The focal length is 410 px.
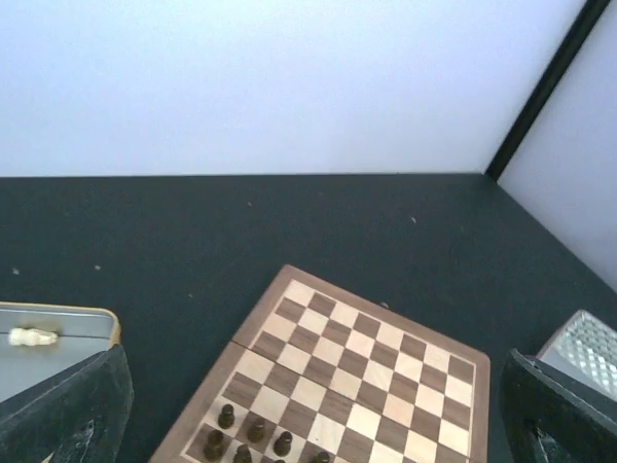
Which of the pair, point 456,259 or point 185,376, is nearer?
point 185,376

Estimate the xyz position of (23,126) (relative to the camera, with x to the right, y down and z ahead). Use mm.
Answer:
(-408, -150, 577)

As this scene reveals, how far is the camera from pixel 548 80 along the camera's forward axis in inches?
33.01

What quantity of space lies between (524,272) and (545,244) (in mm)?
129

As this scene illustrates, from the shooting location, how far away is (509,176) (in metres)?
0.969

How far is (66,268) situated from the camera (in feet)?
1.613

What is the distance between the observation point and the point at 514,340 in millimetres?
565

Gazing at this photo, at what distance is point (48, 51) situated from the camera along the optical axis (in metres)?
0.526

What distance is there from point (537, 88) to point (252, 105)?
62.5 centimetres

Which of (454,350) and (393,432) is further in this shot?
(454,350)

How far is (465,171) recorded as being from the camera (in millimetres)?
984

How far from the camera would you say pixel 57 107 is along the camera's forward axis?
57.5cm

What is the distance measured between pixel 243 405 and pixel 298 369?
0.231 feet

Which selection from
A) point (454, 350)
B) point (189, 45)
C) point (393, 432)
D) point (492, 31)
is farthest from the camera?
point (492, 31)

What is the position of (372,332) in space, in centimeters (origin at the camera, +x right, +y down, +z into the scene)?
(7.8, 12.3, 48.8)

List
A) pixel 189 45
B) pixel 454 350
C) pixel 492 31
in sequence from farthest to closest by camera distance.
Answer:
pixel 492 31 → pixel 189 45 → pixel 454 350

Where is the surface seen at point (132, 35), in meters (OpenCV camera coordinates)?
(-0.238, -0.264, 0.545)

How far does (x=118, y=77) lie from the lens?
1.886 feet

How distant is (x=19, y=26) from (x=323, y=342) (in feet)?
1.747

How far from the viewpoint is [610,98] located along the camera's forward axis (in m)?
0.753

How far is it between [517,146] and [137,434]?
947 mm

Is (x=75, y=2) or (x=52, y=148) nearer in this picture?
(x=75, y=2)

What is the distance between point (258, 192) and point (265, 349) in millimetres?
324
